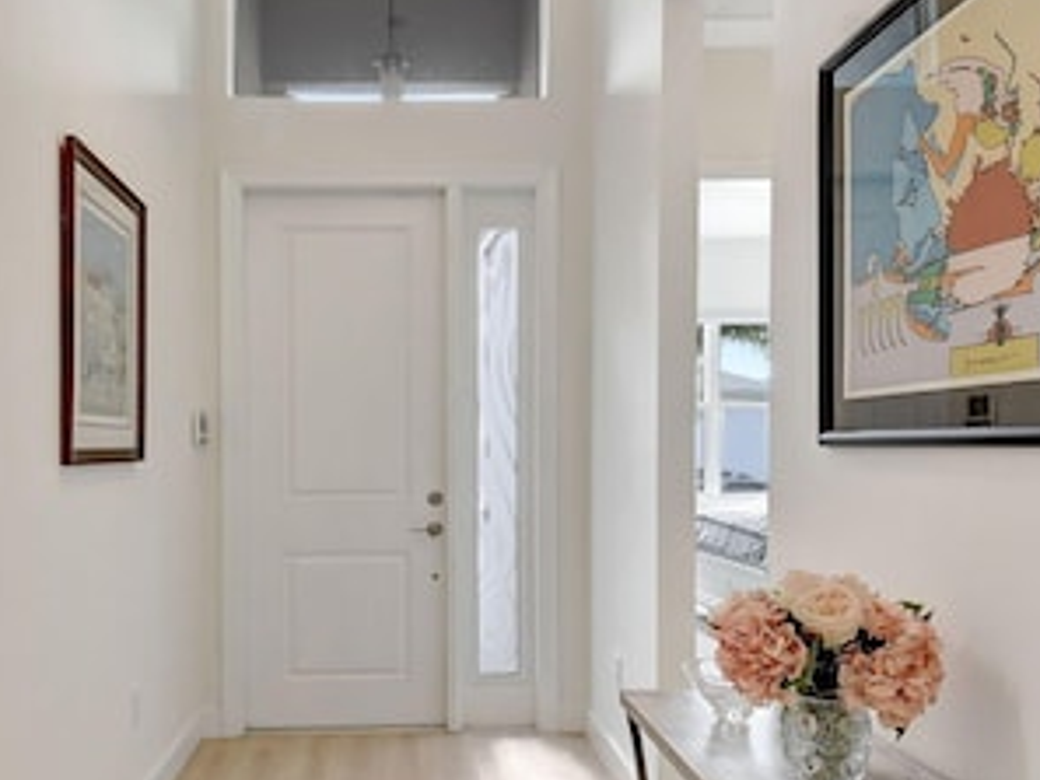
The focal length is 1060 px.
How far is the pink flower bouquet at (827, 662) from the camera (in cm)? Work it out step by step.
Edge pixels: (706, 620), (946, 671)
Real size ≈ 33.0 cm
Size in pixels = √((946 − 706)² + (671 − 620)²) = 245 px
Distance = focal length × real size / size in pixels = 1060 × 33.0 / 245 = 142.8 cm
